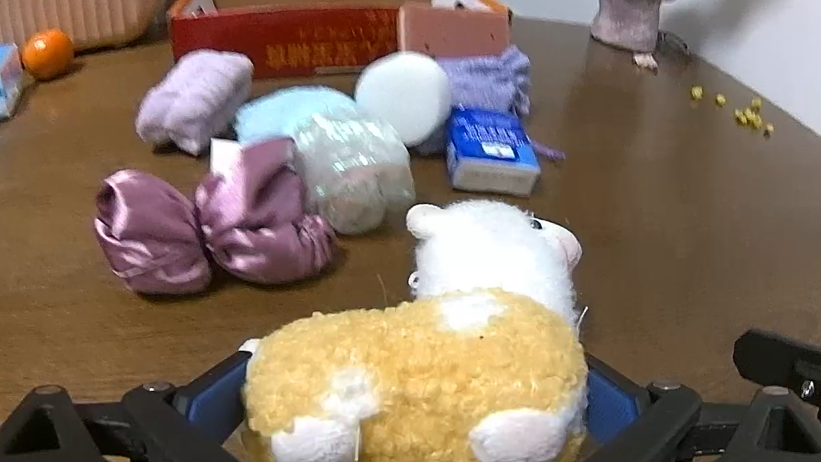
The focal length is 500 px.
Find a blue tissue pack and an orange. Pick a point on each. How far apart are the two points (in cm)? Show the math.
Blue tissue pack: at (489, 153), depth ≈ 30.2 cm
Orange: at (48, 52), depth ≈ 42.0 cm
Difference across the image ≈ 47.5 cm
Depth difference = 42.0 - 30.2 = 11.8 cm
Total distance = √(difference across the image² + depth difference²) = √(47.5² + 11.8²) = 48.9 cm
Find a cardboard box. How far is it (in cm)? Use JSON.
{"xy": [321, 22], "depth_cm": 41.5}
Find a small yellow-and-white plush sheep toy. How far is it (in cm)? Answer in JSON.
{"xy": [455, 390], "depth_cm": 10.9}
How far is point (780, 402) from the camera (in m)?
0.08
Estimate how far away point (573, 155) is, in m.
0.37
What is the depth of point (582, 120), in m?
0.43
